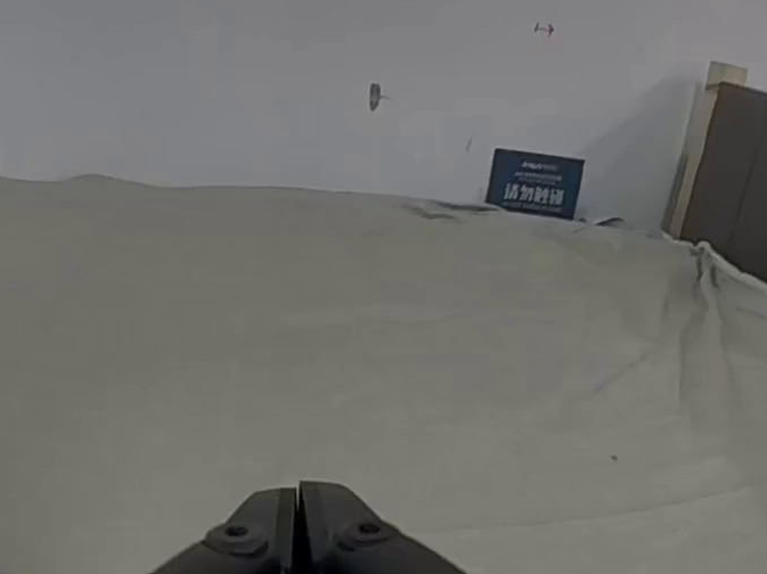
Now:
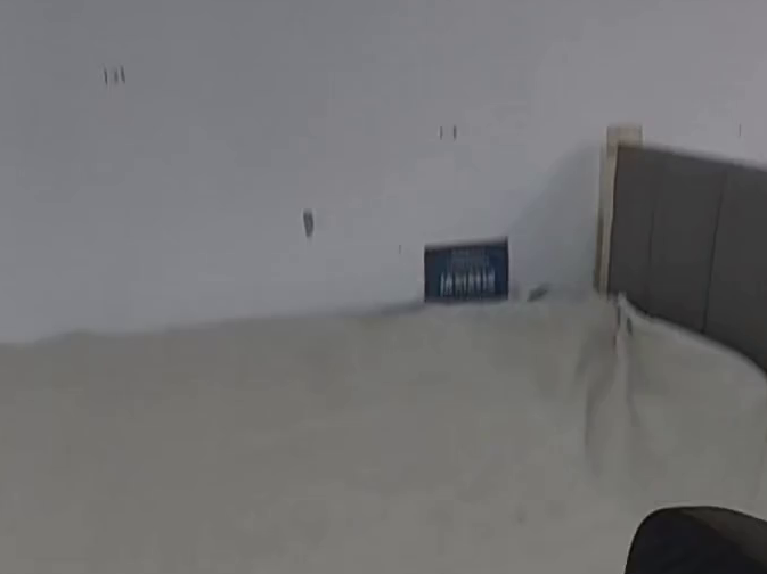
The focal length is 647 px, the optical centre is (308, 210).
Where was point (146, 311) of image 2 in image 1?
[175, 166]
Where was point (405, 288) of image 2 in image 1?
[467, 188]
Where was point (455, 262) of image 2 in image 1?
[525, 171]
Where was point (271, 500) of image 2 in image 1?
[311, 396]
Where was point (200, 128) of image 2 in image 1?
out of view
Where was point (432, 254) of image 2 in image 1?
[502, 158]
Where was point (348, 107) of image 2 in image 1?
out of view
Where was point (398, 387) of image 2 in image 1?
[462, 291]
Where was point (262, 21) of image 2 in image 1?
out of view
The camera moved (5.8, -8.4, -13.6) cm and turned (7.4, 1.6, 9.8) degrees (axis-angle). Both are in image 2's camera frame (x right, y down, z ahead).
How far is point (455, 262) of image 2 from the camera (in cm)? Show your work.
Same point in image 1: (525, 171)
Lens distortion: too large to triangulate
Depth ≈ 124.2 cm
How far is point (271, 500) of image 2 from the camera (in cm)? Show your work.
Same point in image 1: (311, 396)
Lens distortion: too large to triangulate
Depth ≈ 62.6 cm
